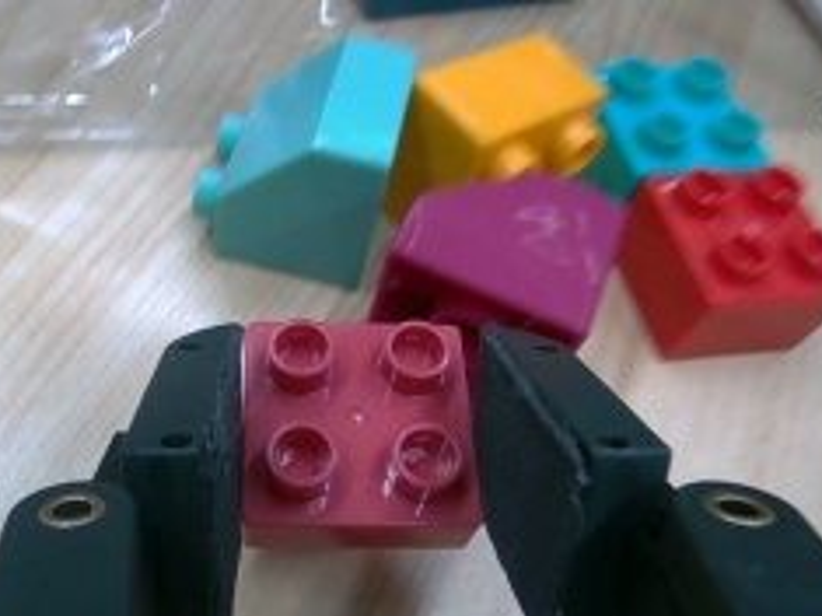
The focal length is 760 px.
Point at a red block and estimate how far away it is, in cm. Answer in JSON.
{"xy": [358, 442], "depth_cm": 10.3}
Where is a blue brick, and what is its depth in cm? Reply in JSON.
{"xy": [676, 124], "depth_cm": 15.1}
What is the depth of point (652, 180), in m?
0.15
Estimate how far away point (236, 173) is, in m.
0.14
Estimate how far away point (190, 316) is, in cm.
14.1
